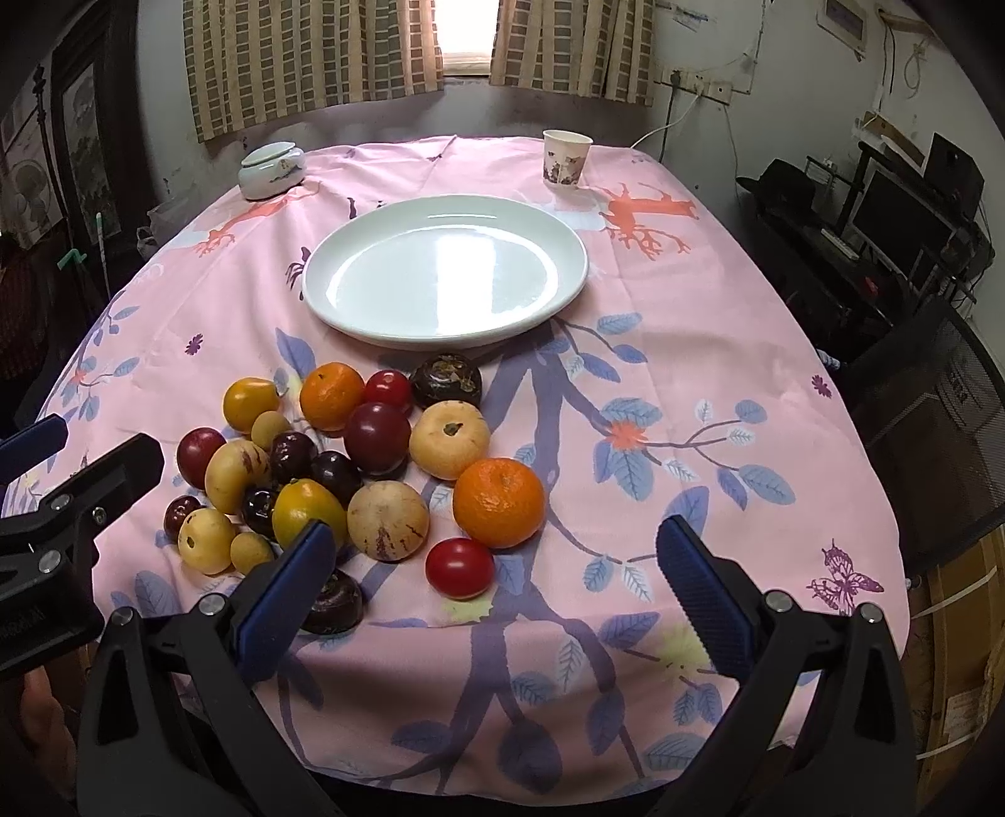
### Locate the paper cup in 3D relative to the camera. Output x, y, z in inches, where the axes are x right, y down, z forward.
(3.8, -14.3, 17.3)

